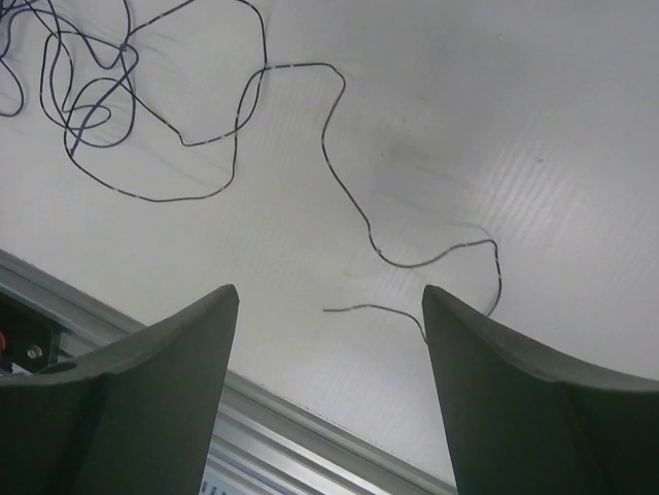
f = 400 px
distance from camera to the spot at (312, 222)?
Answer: ~30.9 centimetres
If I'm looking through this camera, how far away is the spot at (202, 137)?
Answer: ~31.1 centimetres
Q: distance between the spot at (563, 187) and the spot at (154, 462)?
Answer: ~27.7 centimetres
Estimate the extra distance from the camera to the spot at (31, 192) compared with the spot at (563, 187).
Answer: ~10.2 centimetres
